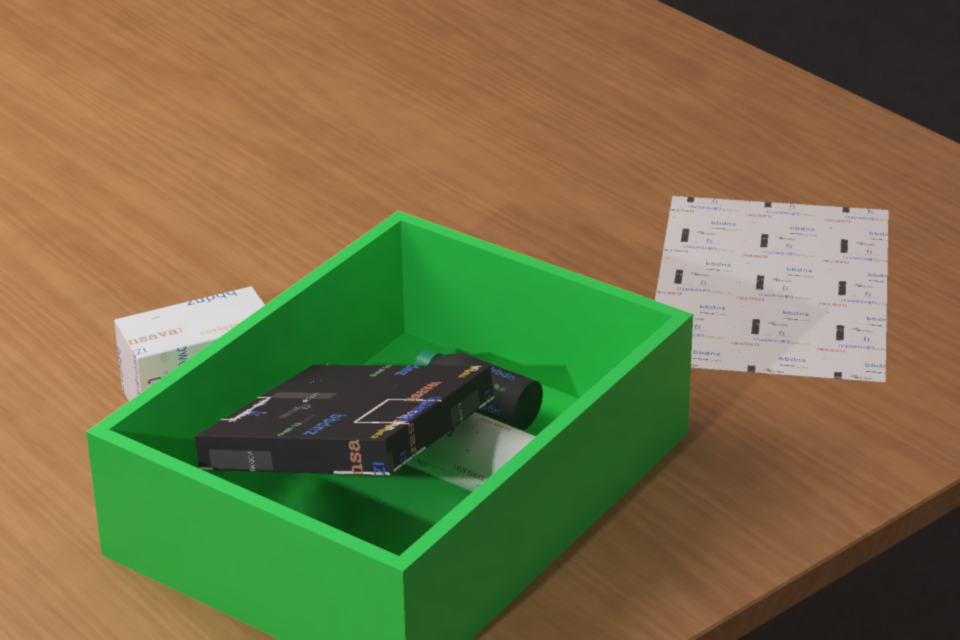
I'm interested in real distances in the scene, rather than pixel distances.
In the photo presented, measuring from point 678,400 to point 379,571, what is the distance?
388 millimetres

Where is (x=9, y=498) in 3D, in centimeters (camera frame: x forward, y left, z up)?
(195.2, 38.4, -14.6)

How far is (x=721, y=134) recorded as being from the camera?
8.054 ft

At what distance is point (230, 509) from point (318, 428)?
0.092m

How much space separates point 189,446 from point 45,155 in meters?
0.616

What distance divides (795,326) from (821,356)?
0.052 metres

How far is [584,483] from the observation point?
1879 mm

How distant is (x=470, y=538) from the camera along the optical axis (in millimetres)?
1747

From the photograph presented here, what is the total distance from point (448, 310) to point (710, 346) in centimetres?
23.6

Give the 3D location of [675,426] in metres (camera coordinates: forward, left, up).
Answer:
(1.991, -0.163, -0.089)

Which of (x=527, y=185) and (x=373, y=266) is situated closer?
(x=373, y=266)

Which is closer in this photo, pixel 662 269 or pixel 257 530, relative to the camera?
pixel 257 530

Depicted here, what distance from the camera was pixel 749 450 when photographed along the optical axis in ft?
6.546

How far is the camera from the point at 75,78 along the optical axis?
257.7 cm

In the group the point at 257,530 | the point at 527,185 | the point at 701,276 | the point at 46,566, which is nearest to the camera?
the point at 257,530

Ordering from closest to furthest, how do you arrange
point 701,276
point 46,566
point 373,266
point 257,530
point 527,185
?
1. point 257,530
2. point 46,566
3. point 373,266
4. point 701,276
5. point 527,185

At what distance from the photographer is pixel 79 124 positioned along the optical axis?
8.166 feet

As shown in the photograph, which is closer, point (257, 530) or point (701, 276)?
point (257, 530)

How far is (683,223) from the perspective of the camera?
7.565ft

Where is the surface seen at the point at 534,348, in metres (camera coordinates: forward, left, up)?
(2.059, -0.047, -0.025)

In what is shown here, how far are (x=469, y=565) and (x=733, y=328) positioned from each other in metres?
0.489

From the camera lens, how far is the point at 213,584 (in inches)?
71.57

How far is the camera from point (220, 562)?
1800mm
